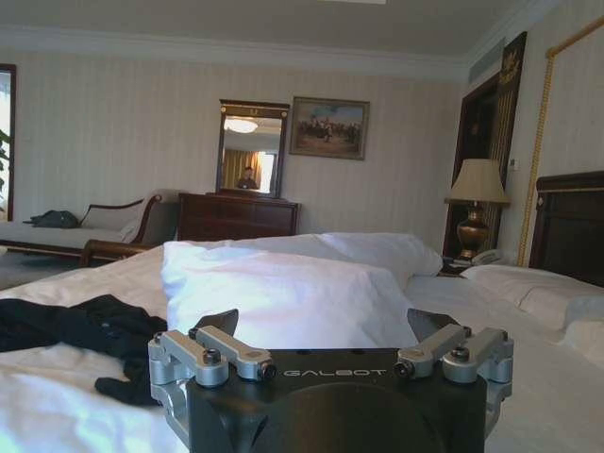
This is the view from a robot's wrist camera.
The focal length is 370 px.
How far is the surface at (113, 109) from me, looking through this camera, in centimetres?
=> The distance between the lens and the surface at (113, 109) is 389 centimeters.
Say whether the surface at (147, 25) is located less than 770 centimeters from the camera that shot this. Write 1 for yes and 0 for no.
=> 1
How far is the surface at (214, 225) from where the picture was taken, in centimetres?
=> The surface at (214, 225) appears at a camera distance of 349 centimeters.
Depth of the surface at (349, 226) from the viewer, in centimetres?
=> The z-distance from the camera to the surface at (349, 226) is 387 centimeters.
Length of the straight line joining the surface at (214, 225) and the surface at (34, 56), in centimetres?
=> Straight-line distance, the surface at (214, 225) to the surface at (34, 56): 269 centimeters.
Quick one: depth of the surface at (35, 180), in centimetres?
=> The surface at (35, 180) appears at a camera distance of 399 centimeters.
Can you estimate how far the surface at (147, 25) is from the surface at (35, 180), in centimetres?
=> The direct distance between the surface at (35, 180) and the surface at (147, 25) works out to 206 centimeters.
